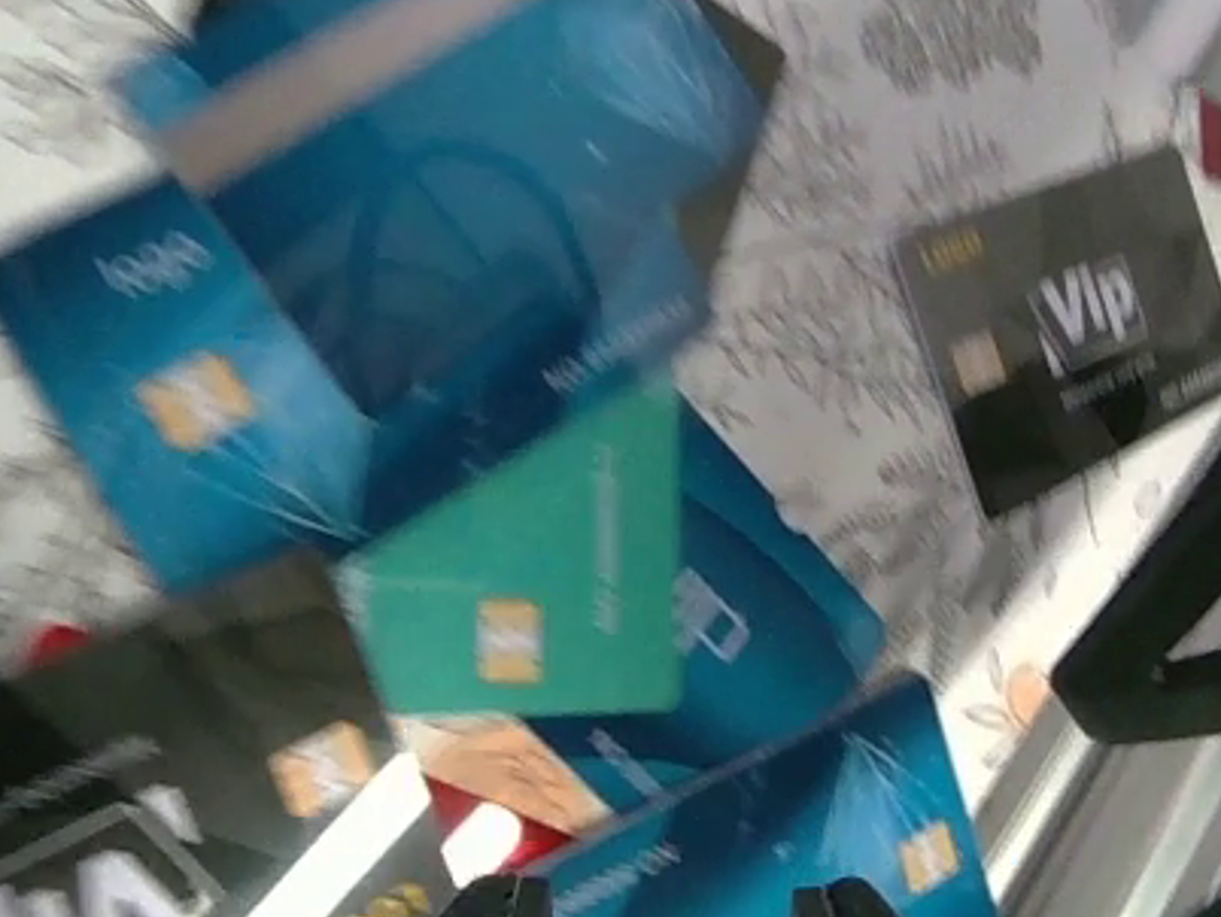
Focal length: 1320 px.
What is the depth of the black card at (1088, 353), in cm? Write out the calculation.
Real size ≈ 5.2 cm
Opposite edges: (1033, 191), (1120, 447)
Size in pixels = √((1120 − 1033)² + (447 − 191)²) = 270 px
Depth = focal length × real size / size in pixels = 1320 × 5.2 / 270 = 25.4 cm
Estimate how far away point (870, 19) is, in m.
0.23
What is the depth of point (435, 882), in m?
0.17
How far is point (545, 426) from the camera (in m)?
0.19
